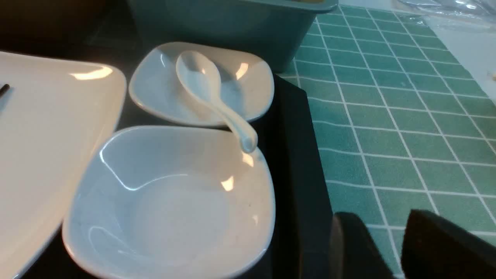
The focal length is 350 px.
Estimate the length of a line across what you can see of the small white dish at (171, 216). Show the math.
Real size ≈ 12.3 cm
Opposite edges: (73, 202), (274, 202)
Apparent size = 274 - 73 = 201 px
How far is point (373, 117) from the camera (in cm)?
37.5
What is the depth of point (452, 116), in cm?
40.0
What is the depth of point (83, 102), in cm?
31.7
